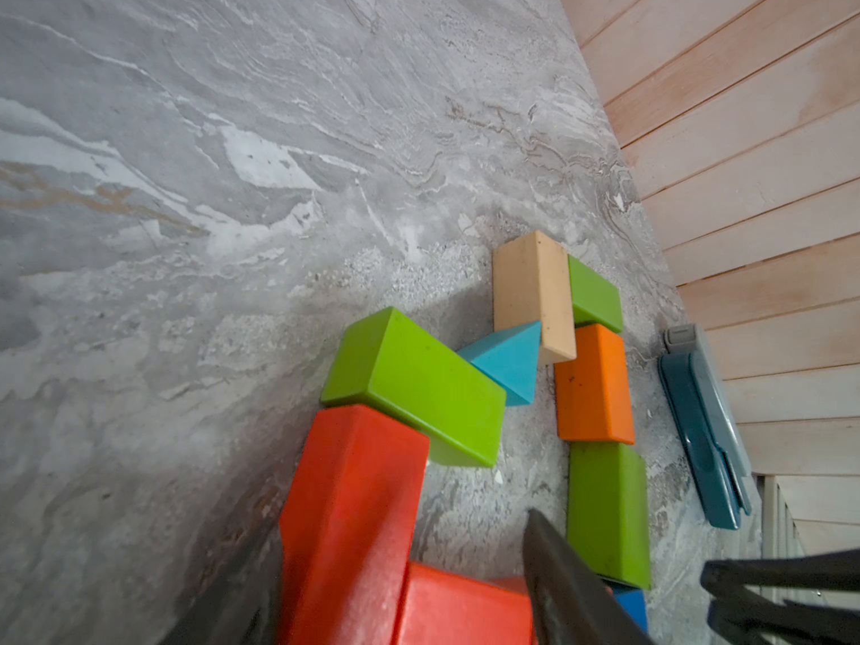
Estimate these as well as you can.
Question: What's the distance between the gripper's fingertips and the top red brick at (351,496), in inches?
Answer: ~0.6 inches

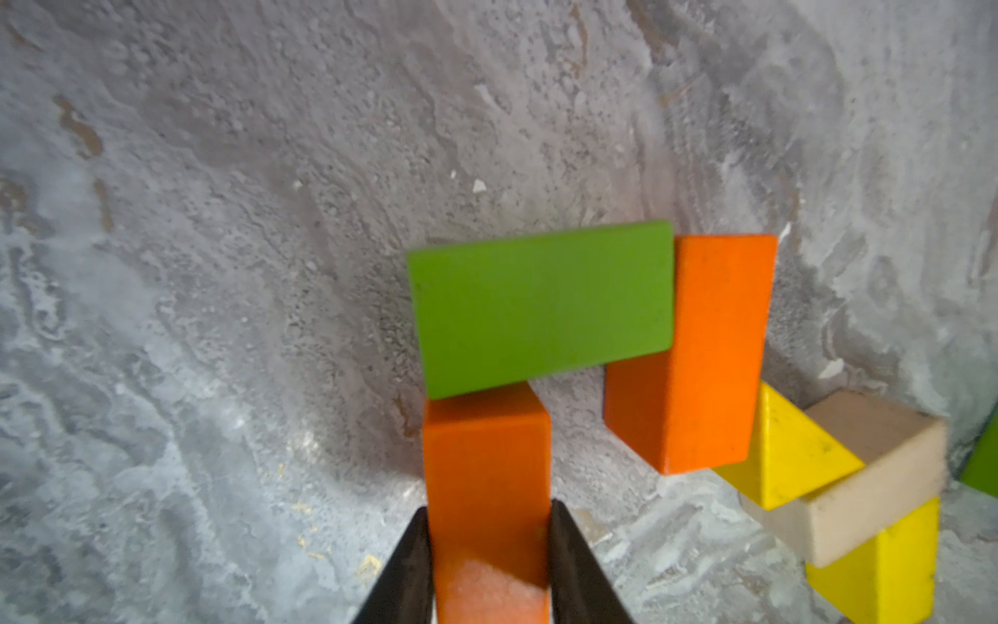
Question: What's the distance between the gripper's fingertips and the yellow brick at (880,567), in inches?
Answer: ~5.9 inches

